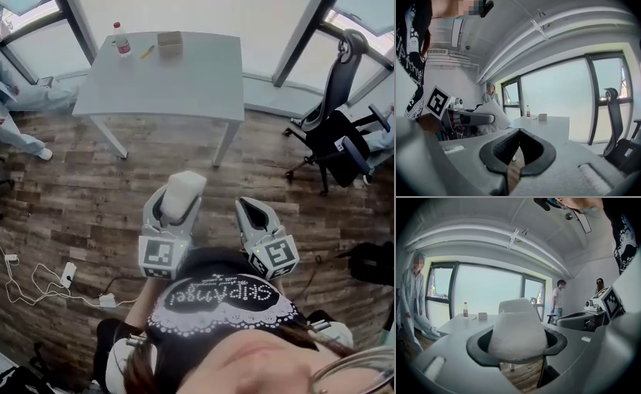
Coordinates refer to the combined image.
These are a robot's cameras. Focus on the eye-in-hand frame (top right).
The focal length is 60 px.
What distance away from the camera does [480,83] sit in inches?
101.03

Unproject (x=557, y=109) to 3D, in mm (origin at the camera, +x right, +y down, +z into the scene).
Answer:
(830, 256, 1170)

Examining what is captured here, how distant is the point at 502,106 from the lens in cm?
235.5

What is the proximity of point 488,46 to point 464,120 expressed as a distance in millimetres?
2908

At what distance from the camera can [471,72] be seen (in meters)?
2.34

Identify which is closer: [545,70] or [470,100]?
[545,70]

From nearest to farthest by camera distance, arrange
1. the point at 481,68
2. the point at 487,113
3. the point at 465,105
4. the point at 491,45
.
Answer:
the point at 487,113 → the point at 491,45 → the point at 465,105 → the point at 481,68

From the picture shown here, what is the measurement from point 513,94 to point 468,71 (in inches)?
92.43

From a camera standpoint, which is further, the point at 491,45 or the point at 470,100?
the point at 470,100

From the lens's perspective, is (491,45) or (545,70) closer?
(545,70)

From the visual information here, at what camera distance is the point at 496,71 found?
183.3cm

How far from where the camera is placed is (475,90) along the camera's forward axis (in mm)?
2511

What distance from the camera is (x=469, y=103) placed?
2.29 metres

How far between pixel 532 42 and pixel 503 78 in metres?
1.28

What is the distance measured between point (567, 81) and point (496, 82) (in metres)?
2.15

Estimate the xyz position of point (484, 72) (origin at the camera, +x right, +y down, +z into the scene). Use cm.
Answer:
(-100.4, -76.1, 162.7)

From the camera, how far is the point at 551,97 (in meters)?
1.26

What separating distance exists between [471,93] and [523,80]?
91.62 inches

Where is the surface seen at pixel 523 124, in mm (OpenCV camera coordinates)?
(73, 352, 791)

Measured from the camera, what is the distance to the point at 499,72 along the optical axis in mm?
1944

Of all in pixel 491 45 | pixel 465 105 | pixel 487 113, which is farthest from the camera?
pixel 465 105

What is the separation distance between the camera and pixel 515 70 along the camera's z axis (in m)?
1.45

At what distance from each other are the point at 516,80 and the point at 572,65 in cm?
145.0
